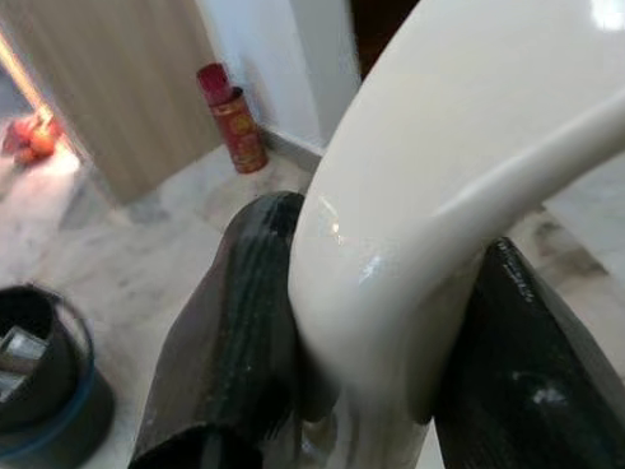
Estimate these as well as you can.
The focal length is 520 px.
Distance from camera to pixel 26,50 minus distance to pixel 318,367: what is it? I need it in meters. about 1.017 metres
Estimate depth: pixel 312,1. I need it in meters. about 0.983 metres
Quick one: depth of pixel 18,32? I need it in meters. about 1.052 metres
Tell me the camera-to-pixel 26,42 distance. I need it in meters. about 1.072 metres
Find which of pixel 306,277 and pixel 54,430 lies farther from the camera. pixel 54,430
